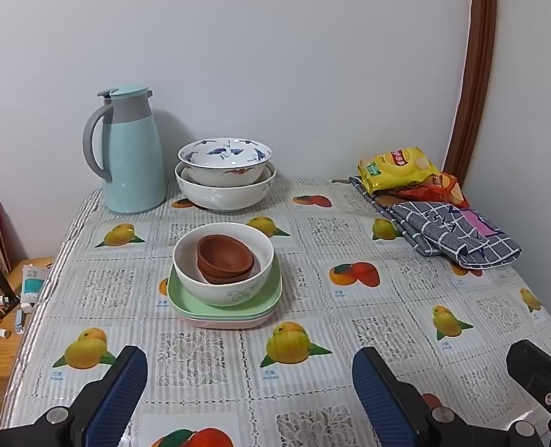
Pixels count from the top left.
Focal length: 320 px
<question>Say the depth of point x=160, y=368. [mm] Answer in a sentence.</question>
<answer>From where the picture was taken, point x=160, y=368 is about 301 mm away.</answer>
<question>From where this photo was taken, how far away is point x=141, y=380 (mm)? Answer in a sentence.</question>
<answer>Point x=141, y=380 has a depth from the camera of 95 mm.</answer>
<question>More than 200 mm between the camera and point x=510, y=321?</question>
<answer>Yes.</answer>
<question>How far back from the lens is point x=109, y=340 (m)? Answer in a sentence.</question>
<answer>In camera coordinates, point x=109, y=340 has a depth of 0.320 m.</answer>
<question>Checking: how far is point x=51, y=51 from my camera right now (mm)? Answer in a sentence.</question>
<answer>The z-distance from the camera to point x=51, y=51 is 471 mm.</answer>
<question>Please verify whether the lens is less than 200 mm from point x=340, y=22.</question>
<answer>No.</answer>
